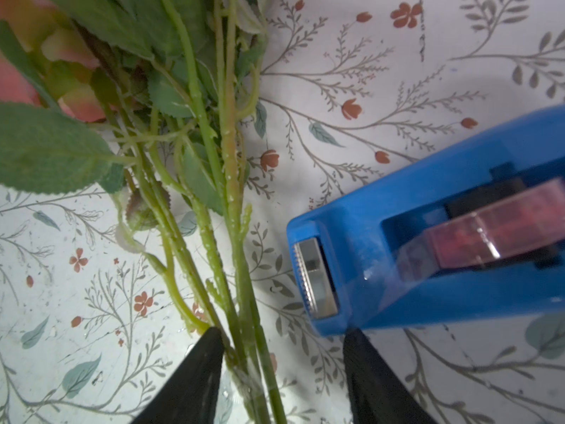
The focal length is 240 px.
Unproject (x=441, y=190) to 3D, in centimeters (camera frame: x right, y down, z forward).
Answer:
(5.3, -0.7, 7.9)

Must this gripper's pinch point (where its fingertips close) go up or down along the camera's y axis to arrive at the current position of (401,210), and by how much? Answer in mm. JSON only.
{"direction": "up", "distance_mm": 50}

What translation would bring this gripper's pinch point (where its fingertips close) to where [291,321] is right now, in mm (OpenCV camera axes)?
(4, 4, 29)

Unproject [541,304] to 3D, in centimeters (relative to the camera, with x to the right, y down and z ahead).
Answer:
(7.4, 2.5, 6.8)

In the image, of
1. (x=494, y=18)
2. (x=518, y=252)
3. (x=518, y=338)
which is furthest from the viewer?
(x=494, y=18)

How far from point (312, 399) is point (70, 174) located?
0.450ft

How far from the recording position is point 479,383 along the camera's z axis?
10.5cm

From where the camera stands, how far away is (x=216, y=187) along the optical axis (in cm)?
10.3

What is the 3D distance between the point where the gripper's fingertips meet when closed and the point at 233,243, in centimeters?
4.3

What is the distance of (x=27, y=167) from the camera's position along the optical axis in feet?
0.237

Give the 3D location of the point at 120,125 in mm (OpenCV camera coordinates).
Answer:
(-86, -43, 125)

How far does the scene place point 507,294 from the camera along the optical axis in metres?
0.071

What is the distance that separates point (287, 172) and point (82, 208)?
0.480 ft

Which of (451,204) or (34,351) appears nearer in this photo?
(451,204)

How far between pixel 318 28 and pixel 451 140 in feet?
0.328

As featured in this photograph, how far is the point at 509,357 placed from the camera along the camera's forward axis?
104mm

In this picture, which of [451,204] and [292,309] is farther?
[292,309]

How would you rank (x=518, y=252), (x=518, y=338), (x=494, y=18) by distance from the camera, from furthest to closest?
1. (x=494, y=18)
2. (x=518, y=338)
3. (x=518, y=252)

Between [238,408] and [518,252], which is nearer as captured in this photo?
[518,252]

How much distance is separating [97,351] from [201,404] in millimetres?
114

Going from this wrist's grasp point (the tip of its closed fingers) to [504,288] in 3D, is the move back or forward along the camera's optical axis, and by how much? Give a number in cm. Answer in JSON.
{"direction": "back", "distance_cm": 2.5}

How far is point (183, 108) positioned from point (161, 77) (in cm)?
2.0

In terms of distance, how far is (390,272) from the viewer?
3.30 inches

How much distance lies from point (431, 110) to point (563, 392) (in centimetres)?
12.8

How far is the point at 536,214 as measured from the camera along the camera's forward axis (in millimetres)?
62

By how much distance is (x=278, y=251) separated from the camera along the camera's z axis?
0.132m

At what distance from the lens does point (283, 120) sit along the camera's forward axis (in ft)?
0.465
